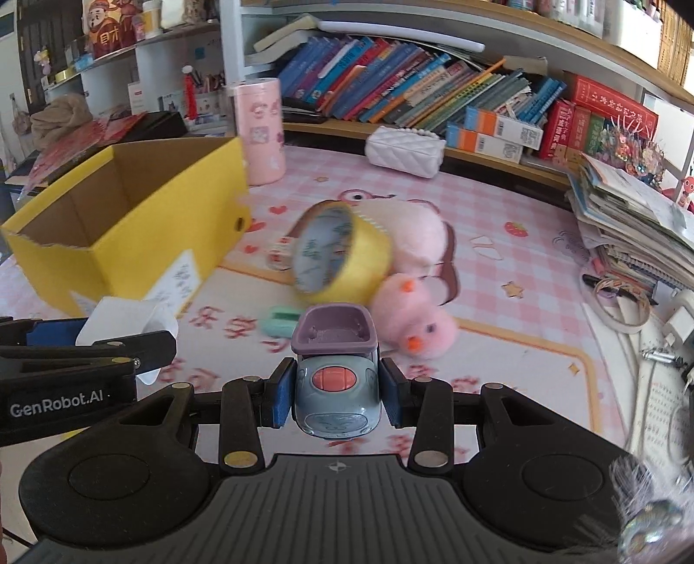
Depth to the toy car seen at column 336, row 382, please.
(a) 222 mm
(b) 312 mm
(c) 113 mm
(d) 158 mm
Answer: (c)
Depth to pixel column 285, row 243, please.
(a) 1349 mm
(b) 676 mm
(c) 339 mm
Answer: (c)
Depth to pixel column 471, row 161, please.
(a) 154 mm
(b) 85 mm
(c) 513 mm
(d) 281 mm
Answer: (c)
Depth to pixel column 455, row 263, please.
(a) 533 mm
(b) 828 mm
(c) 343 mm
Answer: (c)
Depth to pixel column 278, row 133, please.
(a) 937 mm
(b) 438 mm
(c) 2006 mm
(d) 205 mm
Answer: (b)
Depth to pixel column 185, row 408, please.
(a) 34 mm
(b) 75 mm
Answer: (b)
